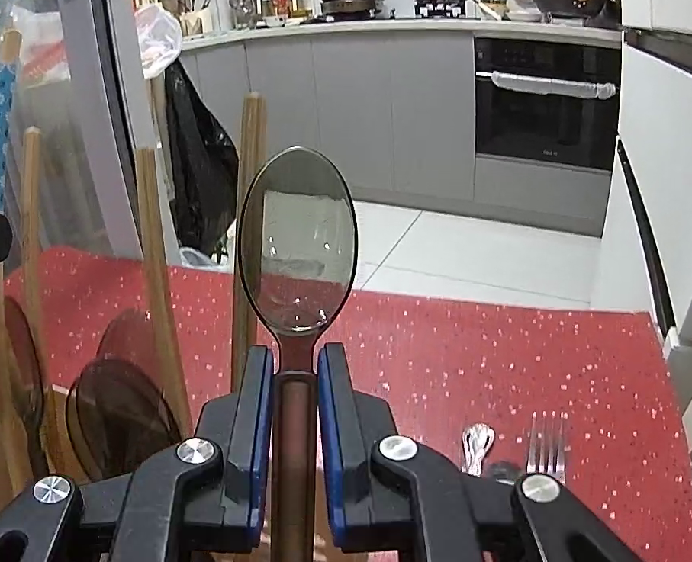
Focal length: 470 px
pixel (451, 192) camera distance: 1.869 meters
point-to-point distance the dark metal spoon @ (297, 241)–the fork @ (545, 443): 0.245 meters
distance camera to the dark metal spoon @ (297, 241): 0.130 meters
